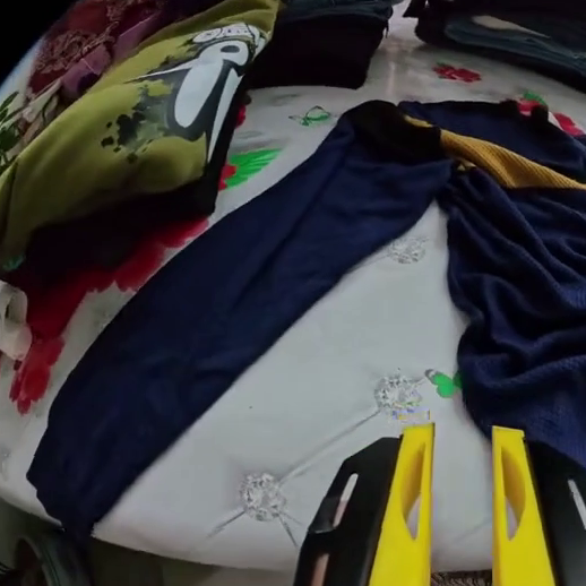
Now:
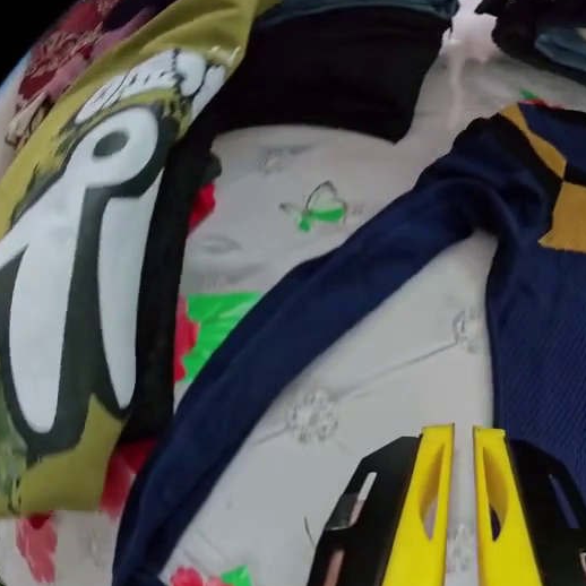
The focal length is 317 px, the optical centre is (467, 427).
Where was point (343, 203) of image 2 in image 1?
[326, 114]
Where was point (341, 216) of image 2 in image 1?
[325, 119]
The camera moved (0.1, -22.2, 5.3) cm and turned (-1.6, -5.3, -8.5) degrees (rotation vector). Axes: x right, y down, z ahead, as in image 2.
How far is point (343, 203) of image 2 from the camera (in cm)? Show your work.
In image 1: (326, 114)
Lens distortion: too large to triangulate
Depth by eye ≈ 17.2 cm
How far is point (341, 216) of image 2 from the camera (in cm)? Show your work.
In image 1: (325, 119)
Lens distortion: too large to triangulate
Depth by eye ≈ 17.1 cm
